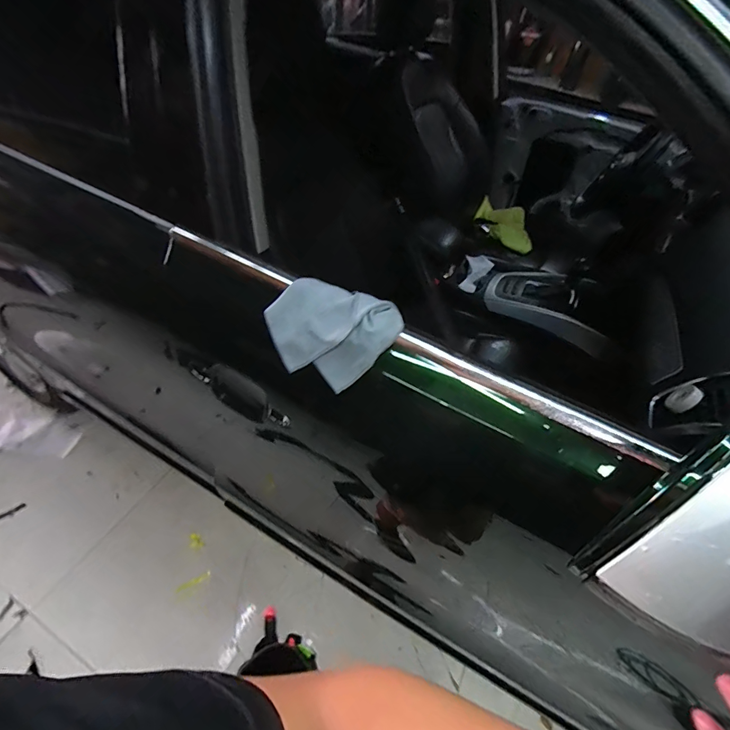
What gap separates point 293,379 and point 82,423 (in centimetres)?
105.4

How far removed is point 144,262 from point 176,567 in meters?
1.012

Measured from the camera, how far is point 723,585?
0.244 metres

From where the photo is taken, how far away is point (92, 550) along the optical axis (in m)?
1.366

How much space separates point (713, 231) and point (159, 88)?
120.5cm

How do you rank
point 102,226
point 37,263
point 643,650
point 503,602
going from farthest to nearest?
point 37,263 → point 102,226 → point 503,602 → point 643,650

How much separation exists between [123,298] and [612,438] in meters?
1.559

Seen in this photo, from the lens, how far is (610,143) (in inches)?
66.52

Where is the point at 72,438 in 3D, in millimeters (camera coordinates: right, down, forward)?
(-1121, 281, 1531)

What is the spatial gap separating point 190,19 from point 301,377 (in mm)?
753

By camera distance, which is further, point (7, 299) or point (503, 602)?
point (7, 299)

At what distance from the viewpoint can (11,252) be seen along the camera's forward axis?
4.113ft

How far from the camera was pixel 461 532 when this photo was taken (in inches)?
37.14

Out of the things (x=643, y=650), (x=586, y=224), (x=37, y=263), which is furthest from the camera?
(x=586, y=224)

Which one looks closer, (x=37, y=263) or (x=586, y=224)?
(x=37, y=263)

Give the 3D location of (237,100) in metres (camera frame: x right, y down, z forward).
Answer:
(-0.194, -0.400, 0.594)

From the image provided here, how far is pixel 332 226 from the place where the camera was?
136.9 centimetres

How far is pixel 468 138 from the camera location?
1.689 metres

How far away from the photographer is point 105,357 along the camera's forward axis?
1.602 meters

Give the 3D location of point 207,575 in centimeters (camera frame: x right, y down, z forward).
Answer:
(-51.4, 68.7, 132.4)

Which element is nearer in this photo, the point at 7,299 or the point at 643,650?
the point at 643,650

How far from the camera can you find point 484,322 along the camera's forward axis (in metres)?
1.326

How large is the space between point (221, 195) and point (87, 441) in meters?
1.321
